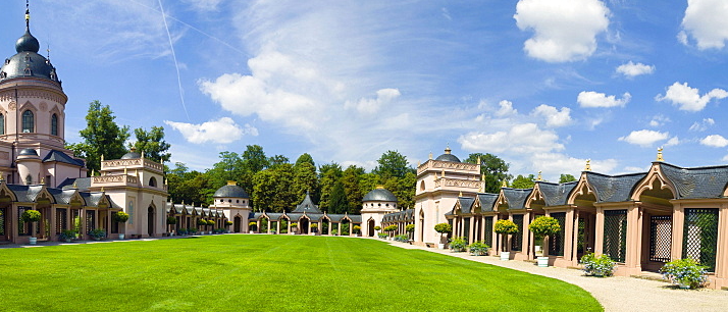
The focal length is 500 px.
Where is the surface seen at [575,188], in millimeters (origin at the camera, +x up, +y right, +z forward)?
(-1415, 9420, 23229)

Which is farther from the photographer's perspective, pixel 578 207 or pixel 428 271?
pixel 578 207

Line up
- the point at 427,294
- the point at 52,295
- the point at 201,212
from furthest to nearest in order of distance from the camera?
1. the point at 201,212
2. the point at 427,294
3. the point at 52,295

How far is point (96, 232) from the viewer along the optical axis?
3953 cm

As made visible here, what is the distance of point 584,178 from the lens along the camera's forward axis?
22.7 metres

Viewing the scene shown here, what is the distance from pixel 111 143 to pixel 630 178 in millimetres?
65676

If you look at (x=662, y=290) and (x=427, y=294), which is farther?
(x=662, y=290)

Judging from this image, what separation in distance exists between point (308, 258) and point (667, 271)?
1418cm

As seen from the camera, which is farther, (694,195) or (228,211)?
(228,211)

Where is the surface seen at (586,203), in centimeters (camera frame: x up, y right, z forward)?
(-218, 1030, 2418)

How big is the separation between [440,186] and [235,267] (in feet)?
95.4

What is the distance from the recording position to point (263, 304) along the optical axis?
1092 cm

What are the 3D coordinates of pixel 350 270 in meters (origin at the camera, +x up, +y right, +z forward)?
(-4.16, -0.54, 18.49)

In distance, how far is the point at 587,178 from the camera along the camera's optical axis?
889 inches

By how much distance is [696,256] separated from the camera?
1911cm

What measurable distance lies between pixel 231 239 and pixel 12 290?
3403cm

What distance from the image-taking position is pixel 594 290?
1578 cm

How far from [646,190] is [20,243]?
3587cm

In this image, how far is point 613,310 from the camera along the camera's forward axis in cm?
1225

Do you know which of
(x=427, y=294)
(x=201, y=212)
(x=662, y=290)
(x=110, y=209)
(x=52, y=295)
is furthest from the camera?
(x=201, y=212)

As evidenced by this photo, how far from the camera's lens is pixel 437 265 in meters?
21.8

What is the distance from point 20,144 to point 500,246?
4494 centimetres

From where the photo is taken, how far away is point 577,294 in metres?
14.5
